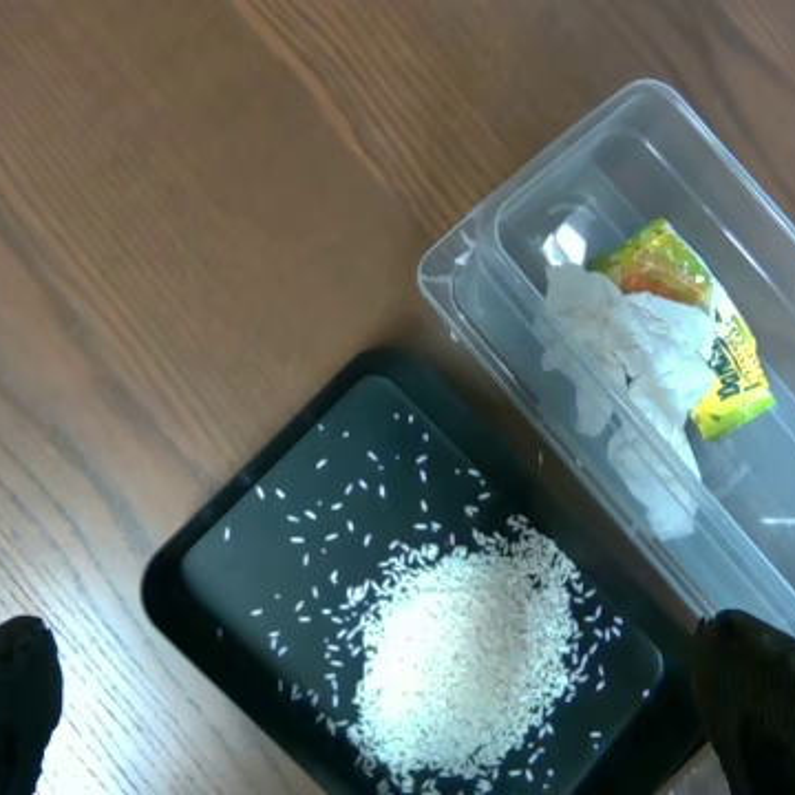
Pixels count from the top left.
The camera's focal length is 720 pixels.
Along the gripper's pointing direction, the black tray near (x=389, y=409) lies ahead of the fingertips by 29.7 cm.
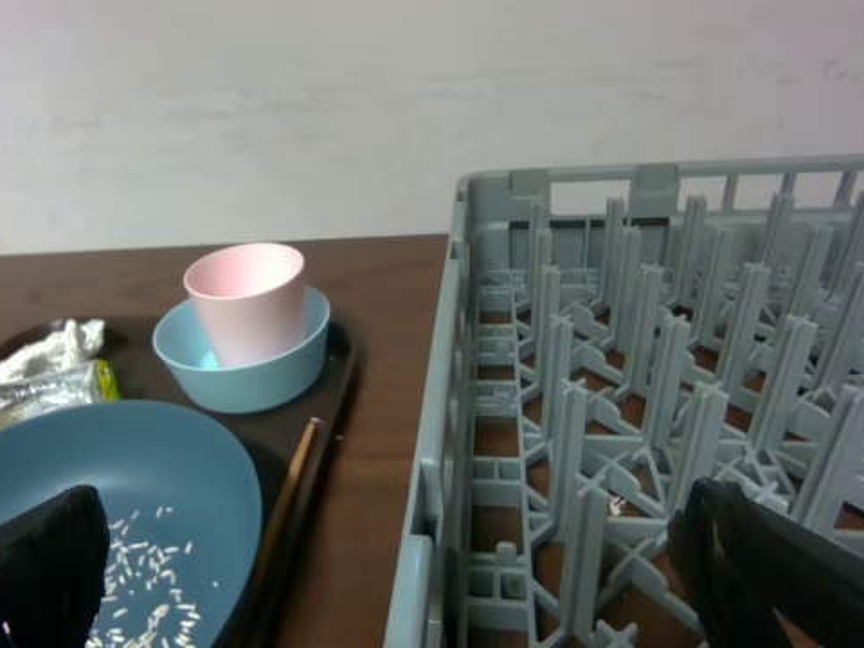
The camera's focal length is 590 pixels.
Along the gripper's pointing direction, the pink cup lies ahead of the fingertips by 29.8 cm.
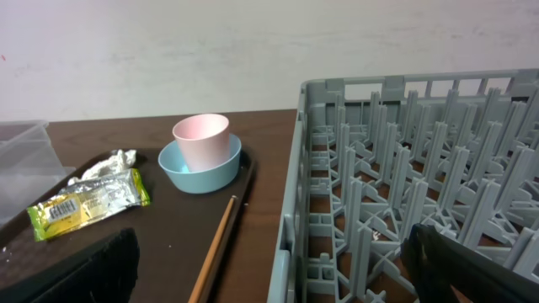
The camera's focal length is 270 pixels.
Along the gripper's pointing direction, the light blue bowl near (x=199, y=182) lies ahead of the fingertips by 23.8 cm.
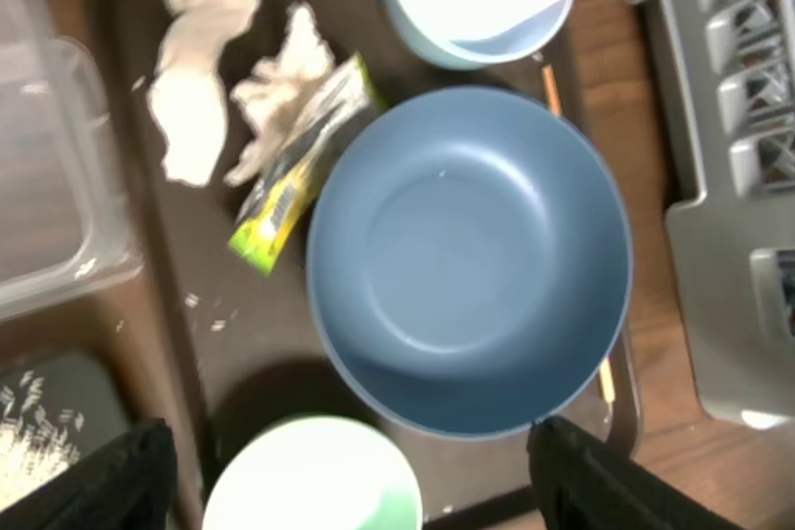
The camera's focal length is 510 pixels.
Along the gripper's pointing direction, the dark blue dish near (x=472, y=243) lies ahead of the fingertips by 23.8 cm.
